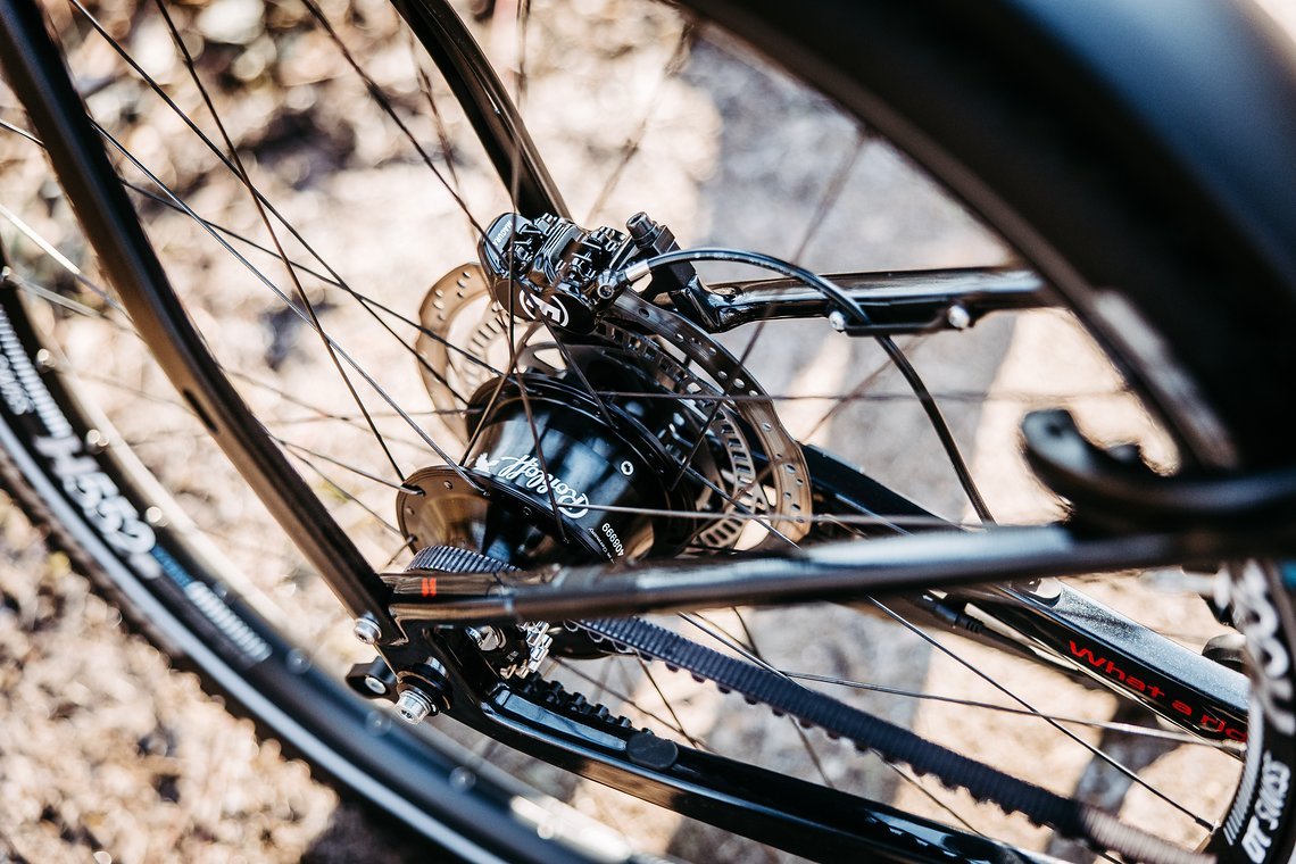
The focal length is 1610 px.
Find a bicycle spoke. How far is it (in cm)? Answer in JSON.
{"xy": [1035, 712], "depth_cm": 63.1}
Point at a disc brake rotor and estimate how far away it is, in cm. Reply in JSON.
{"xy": [673, 373], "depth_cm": 59.4}
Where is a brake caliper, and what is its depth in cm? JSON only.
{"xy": [551, 268], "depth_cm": 58.5}
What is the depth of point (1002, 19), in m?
0.41
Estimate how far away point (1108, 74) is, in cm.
40.6
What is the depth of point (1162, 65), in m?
0.41
